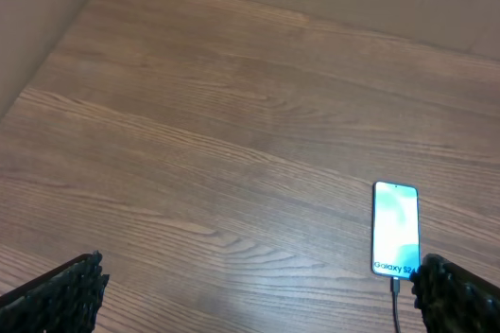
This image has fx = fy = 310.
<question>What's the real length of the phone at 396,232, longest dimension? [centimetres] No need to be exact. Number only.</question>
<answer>16</answer>
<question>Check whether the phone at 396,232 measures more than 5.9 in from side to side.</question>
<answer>no</answer>
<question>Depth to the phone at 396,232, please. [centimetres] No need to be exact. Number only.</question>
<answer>51</answer>
